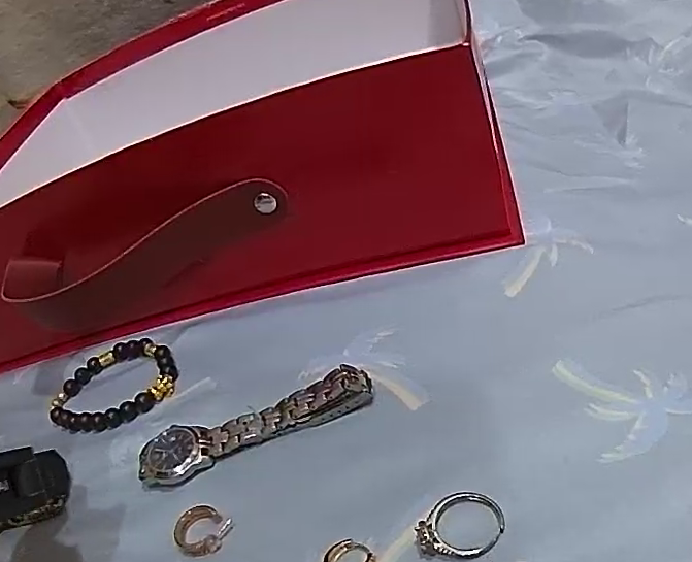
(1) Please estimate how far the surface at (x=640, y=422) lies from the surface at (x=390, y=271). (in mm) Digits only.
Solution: 134
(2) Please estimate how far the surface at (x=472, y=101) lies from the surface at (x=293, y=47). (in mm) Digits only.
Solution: 270
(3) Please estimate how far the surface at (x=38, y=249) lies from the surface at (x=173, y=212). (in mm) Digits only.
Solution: 77
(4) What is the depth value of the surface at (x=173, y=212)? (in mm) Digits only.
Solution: 271
